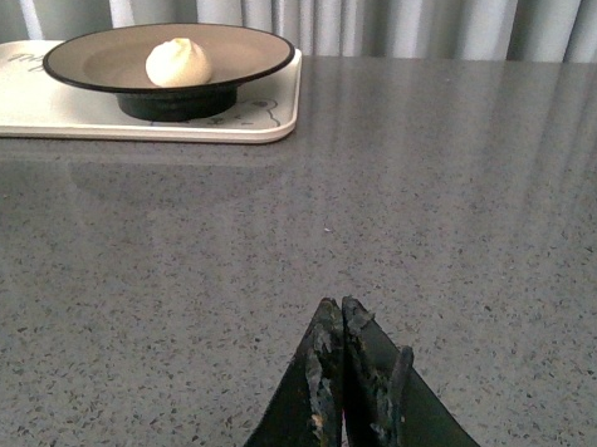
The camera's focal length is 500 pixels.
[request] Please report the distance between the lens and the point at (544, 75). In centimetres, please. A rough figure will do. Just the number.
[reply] 60
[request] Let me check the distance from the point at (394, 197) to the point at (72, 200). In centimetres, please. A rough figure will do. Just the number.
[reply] 22
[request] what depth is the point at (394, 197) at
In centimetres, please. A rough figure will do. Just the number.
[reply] 35
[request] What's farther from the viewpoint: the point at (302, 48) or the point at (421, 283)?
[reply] point at (302, 48)
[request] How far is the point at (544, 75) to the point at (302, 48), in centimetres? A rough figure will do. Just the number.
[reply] 30
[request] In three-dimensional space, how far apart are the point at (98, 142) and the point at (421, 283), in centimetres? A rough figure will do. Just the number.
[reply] 29
